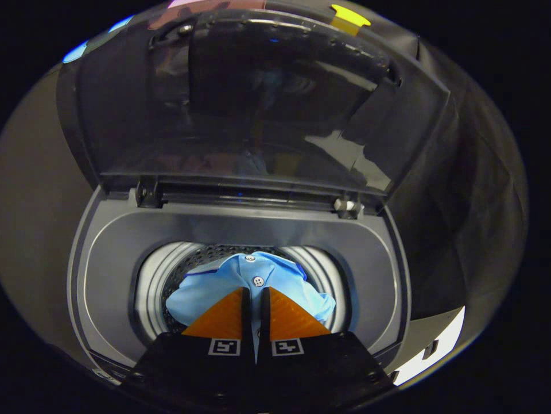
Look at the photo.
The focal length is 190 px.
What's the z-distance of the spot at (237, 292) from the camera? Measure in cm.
12.1
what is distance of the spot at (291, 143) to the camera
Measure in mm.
172
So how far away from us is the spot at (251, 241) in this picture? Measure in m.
0.216
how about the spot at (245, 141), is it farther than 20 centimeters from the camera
no
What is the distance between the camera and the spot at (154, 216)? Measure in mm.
153
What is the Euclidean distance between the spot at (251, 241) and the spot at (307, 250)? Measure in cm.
8.4
